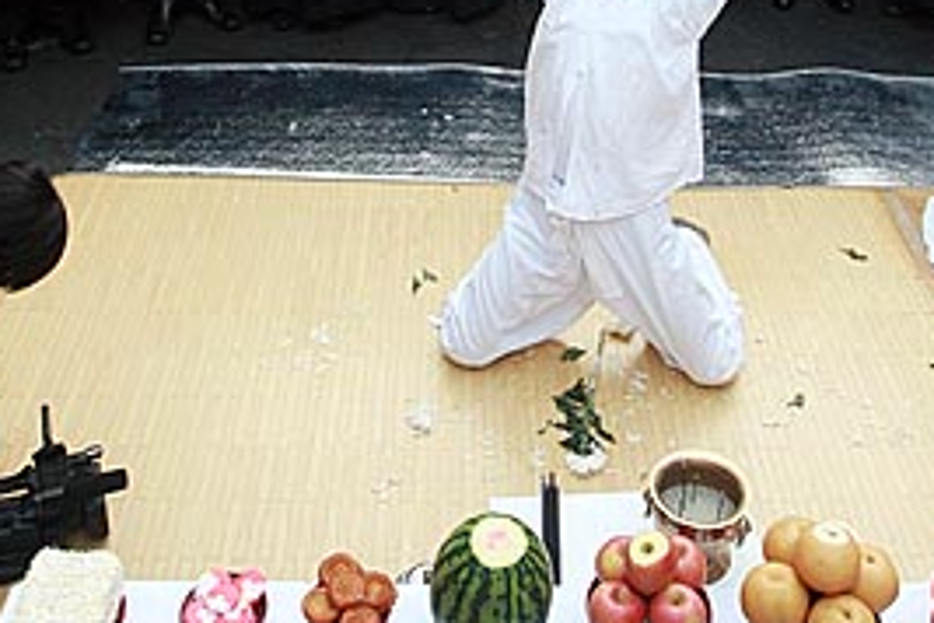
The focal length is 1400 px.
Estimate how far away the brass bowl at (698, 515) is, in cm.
238.9
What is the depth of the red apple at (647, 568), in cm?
203.7
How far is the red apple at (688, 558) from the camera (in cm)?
208.6
